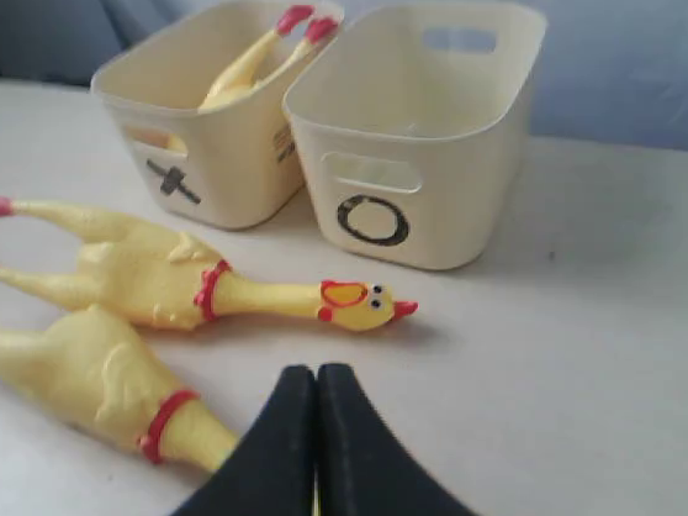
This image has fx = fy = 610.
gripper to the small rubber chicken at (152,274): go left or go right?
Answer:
Left, judging by the image.
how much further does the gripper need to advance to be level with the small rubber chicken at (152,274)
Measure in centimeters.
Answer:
Looks like 34.4 cm.
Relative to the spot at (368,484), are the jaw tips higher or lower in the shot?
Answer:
In the shot, the jaw tips appear higher than the spot at (368,484).
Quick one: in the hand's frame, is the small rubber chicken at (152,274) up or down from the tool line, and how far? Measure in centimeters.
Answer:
Move the gripper 11.8 cm down.
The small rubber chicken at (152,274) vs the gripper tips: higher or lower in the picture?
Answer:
In the picture, the small rubber chicken at (152,274) appears higher than the gripper tips.
